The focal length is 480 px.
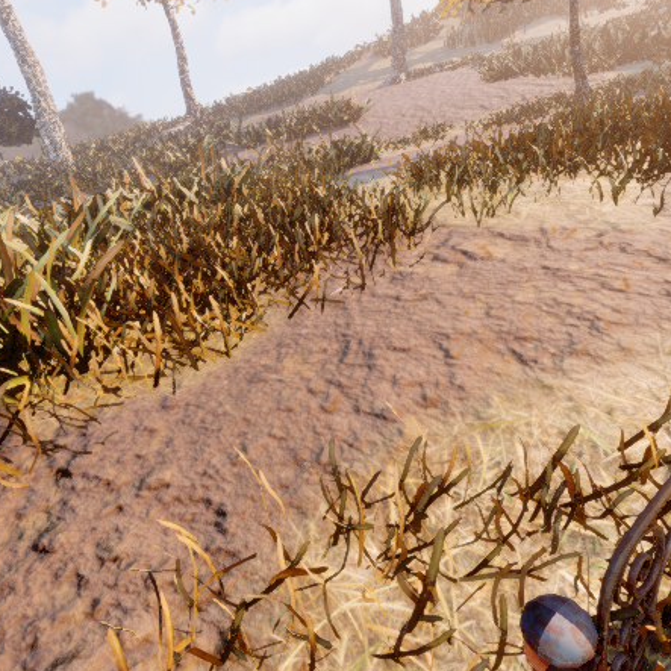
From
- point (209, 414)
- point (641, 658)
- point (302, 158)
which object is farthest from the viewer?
point (302, 158)

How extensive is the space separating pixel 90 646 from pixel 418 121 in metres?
17.7

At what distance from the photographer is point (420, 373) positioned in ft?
8.88

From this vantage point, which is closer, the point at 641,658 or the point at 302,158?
the point at 641,658

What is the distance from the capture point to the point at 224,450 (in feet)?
8.07

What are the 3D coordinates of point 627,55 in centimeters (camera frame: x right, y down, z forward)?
(888, -853, 1516)

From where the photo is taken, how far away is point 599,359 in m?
2.67

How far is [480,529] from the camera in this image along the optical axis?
2037mm

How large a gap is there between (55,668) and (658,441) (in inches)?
104

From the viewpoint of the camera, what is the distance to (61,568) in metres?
2.06

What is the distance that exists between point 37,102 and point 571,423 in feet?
103

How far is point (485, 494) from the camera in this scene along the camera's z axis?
216cm

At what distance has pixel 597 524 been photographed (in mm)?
2003

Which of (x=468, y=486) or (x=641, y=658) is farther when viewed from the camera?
(x=468, y=486)

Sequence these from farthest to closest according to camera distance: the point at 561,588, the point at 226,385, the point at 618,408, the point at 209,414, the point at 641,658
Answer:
the point at 226,385 → the point at 209,414 → the point at 618,408 → the point at 561,588 → the point at 641,658

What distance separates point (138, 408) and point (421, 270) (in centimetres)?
239

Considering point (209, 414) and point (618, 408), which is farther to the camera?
point (209, 414)

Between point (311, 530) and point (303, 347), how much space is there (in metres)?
1.31

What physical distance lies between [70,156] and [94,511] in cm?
3032

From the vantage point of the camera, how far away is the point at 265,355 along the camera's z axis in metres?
3.16

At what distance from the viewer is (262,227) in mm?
4351

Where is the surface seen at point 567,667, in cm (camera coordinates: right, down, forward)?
(51, 73, 107)

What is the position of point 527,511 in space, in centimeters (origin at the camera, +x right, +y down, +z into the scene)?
(80, 73, 204)
